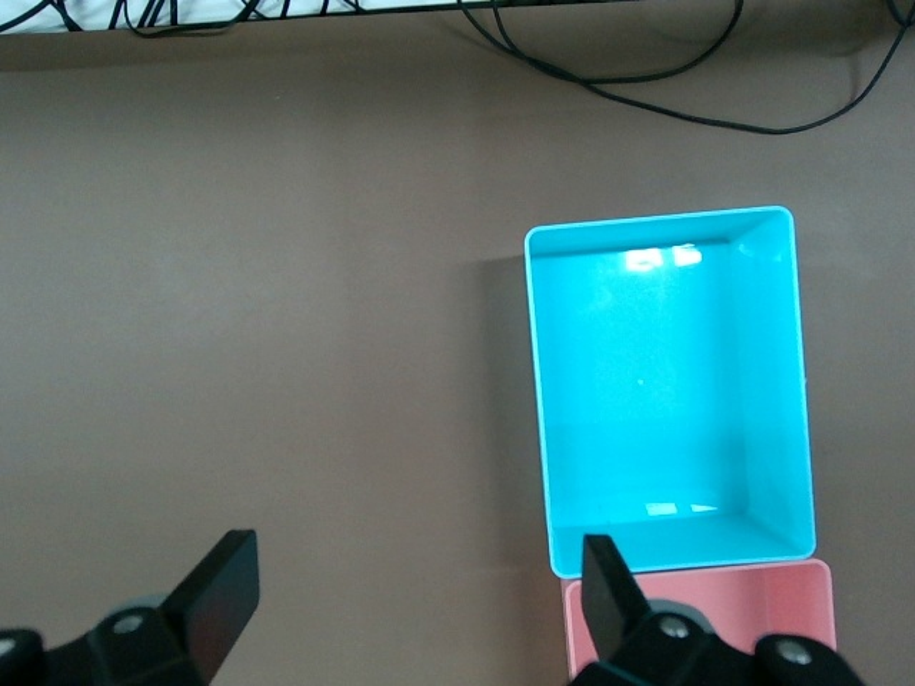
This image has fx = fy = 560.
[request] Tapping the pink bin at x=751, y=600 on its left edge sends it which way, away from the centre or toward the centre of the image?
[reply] Away from the centre.
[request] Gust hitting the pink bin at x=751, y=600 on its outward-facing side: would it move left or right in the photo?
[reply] Left.
